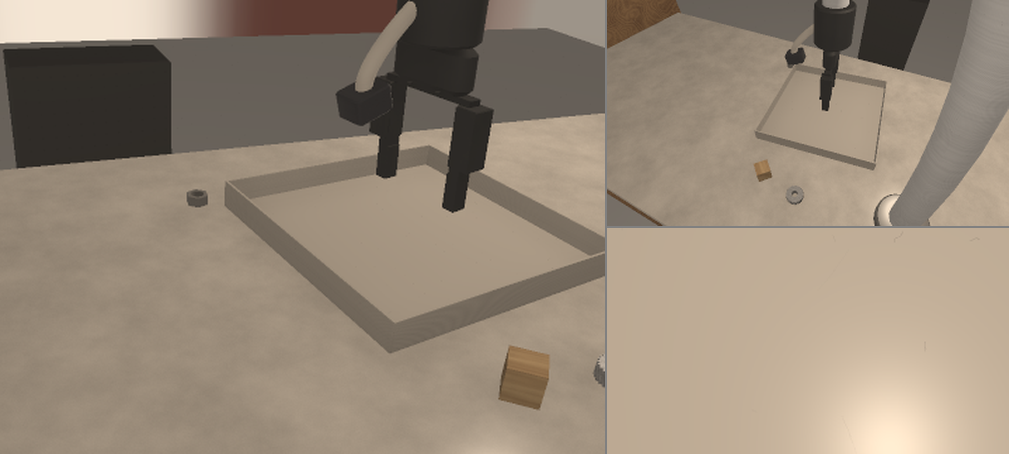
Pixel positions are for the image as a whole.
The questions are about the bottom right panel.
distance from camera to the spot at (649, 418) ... 14.7 cm.
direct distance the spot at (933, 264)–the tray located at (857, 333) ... 2.4 cm.
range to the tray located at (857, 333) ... 13.5 cm.
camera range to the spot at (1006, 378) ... 13.4 cm.
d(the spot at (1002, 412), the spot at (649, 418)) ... 8.8 cm.
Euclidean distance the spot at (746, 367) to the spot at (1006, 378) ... 6.3 cm.
